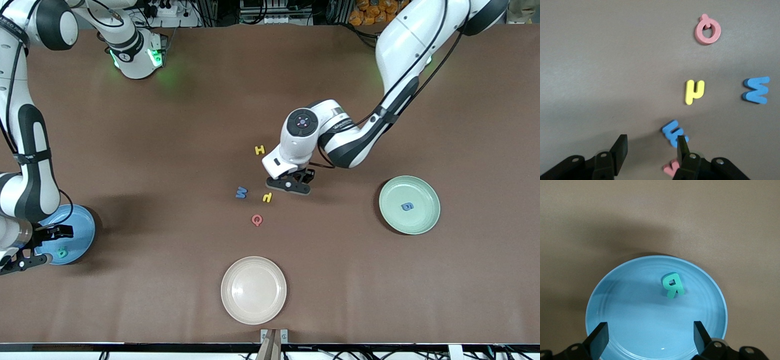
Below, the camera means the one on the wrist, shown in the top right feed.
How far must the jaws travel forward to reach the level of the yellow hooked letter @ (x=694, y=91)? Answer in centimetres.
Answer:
5 centimetres
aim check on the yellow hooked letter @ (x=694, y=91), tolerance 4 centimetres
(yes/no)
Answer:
no
